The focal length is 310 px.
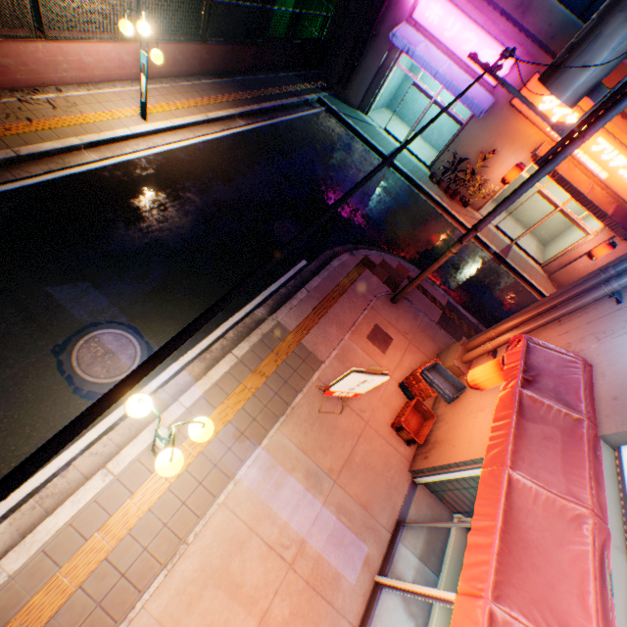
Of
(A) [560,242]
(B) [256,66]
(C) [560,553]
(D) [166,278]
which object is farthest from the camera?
(A) [560,242]

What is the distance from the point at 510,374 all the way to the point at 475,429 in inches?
74.7

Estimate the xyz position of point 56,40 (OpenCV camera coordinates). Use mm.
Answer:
(-6082, -6453, 7414)

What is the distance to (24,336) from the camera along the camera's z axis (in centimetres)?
532

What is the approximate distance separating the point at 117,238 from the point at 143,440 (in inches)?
176

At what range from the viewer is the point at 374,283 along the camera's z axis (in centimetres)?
966

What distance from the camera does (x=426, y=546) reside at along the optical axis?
622cm

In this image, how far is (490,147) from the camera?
1416cm

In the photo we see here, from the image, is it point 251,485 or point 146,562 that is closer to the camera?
point 146,562

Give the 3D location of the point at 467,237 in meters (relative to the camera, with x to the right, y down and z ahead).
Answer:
(3.60, -1.77, 7.32)

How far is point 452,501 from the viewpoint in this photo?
21.8 feet

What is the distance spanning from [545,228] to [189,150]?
18358 millimetres

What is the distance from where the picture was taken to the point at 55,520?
4234mm

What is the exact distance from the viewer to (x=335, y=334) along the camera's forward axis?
7.97 meters

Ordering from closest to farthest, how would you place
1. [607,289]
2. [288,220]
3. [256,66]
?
1. [607,289]
2. [288,220]
3. [256,66]

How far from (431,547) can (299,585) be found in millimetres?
2877

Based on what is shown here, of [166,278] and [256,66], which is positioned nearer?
[166,278]

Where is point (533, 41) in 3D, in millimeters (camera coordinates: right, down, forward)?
(8095, -10007, 11539)

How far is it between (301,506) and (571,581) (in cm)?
389

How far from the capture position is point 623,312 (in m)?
5.20

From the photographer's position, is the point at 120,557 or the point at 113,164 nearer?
the point at 120,557

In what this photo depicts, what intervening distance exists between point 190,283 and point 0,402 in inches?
146

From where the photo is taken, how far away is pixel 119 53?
8703 millimetres
